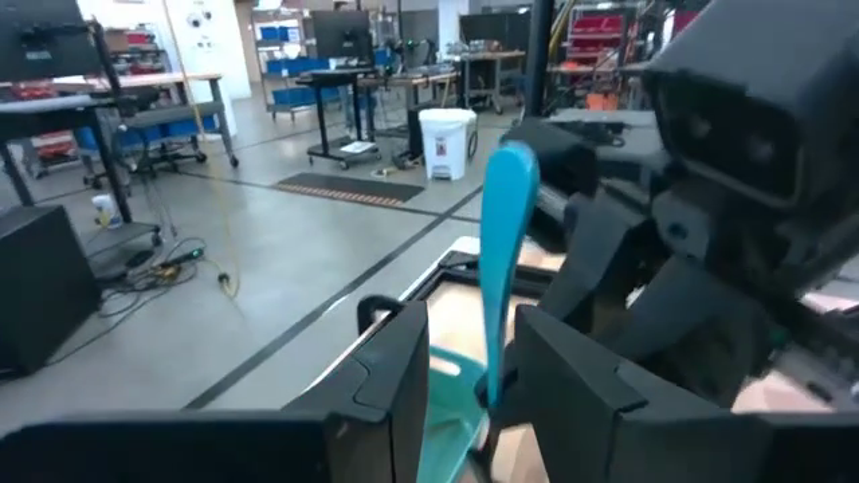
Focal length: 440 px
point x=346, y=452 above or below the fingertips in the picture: below
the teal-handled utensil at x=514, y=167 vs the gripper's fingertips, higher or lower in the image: higher
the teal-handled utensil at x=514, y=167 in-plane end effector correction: 1.1 cm to the right, 3.6 cm up
